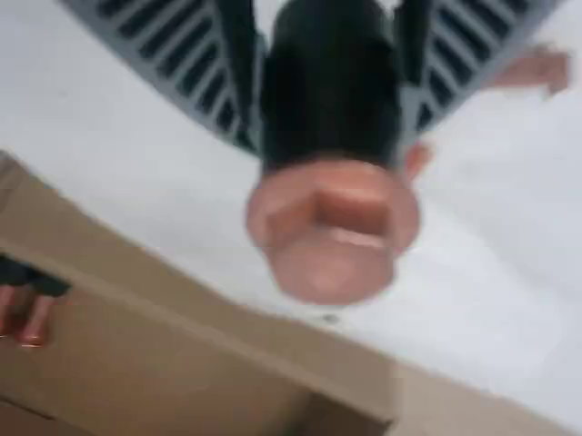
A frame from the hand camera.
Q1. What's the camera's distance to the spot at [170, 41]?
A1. roughly 4.0 inches

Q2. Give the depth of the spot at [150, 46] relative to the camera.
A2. roughly 3.9 inches

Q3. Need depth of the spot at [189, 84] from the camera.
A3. roughly 4.3 inches

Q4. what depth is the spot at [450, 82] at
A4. roughly 4.3 inches

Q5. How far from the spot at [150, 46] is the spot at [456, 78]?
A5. roughly 3.1 inches

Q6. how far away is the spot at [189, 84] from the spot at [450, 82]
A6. roughly 2.7 inches

